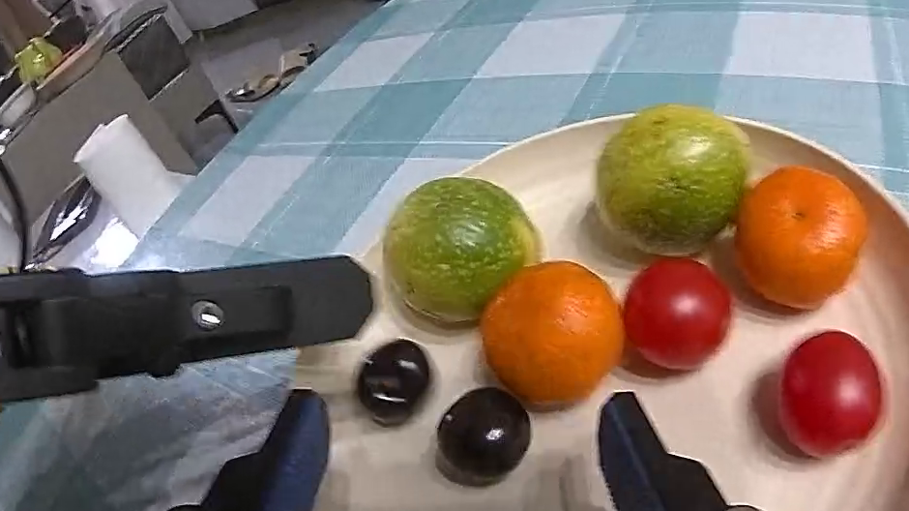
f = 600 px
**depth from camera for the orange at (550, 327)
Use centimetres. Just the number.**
15.2

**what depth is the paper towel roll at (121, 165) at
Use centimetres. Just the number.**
51.7

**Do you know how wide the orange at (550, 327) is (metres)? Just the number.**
0.039

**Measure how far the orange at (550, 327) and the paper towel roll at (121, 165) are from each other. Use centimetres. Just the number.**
52.7

